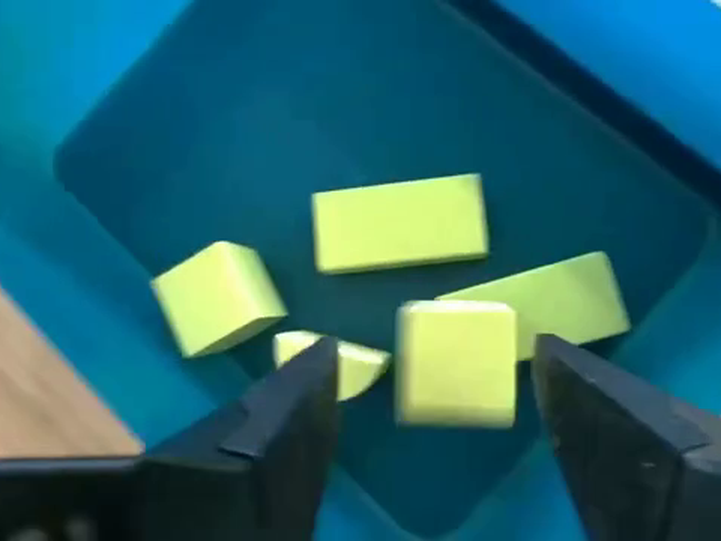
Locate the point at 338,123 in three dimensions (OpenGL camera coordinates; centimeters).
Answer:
(-0.9, 6.0, -20.2)

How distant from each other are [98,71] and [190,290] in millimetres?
114

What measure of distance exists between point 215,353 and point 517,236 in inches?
4.93

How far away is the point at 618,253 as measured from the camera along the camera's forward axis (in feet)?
0.58

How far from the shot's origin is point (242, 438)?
2.50 inches

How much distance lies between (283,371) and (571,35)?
158mm

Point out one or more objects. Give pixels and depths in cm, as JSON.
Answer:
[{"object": "yellow-green block", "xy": [455, 362], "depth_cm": 13.4}]

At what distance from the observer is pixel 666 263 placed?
173 millimetres

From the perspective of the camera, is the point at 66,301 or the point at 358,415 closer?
the point at 66,301

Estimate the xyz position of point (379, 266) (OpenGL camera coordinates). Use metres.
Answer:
(0.007, 0.001, -0.180)

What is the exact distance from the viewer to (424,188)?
0.17 metres

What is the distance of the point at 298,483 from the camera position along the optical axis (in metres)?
0.08

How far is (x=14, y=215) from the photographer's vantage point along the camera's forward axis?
0.18 meters

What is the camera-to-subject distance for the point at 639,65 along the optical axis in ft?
0.51

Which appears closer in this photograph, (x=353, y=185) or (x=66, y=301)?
(x=66, y=301)

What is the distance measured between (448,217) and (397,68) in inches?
2.85

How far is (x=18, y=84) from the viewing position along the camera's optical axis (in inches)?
7.70
